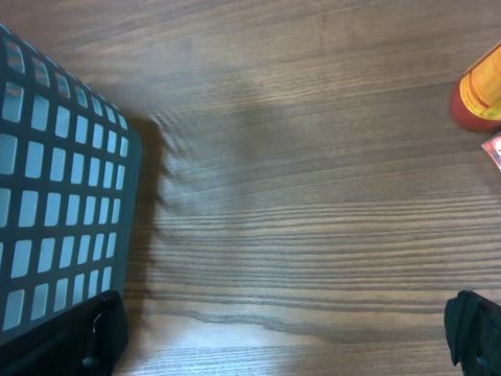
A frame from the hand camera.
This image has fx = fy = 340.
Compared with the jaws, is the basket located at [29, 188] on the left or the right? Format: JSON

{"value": "left"}

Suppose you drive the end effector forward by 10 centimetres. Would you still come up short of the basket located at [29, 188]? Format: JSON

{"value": true}

